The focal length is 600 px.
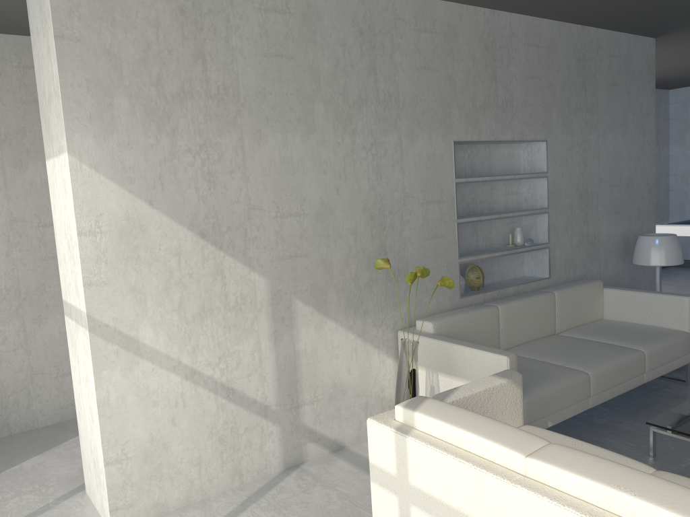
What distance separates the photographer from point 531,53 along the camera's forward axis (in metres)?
4.06

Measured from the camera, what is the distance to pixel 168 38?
8.61ft

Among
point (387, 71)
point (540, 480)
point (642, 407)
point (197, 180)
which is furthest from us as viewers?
point (642, 407)

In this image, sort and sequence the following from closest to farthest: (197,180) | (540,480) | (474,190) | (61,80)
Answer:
1. (540,480)
2. (61,80)
3. (197,180)
4. (474,190)

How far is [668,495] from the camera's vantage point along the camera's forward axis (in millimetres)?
1418

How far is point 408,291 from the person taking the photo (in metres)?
3.53

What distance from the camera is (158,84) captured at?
8.57 feet

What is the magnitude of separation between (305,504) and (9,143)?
2.83 meters

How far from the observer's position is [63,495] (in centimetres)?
298

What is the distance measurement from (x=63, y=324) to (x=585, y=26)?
4238mm

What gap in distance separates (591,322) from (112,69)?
344 cm

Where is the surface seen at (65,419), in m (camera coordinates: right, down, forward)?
(-1.87, 1.08, 4.00)

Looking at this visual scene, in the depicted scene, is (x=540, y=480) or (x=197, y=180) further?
(x=197, y=180)

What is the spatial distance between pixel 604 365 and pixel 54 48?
3098mm

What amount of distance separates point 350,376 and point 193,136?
1532 mm

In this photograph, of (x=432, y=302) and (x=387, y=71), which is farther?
(x=432, y=302)

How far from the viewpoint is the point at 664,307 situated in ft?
13.1

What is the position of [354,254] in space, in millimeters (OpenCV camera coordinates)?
(54, -24, 3286)

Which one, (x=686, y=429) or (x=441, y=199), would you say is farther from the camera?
(x=441, y=199)

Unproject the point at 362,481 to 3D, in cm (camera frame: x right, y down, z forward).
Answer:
(9, 109, 292)

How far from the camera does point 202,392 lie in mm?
2814

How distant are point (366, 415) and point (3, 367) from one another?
2.32 metres

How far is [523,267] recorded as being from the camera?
448 cm
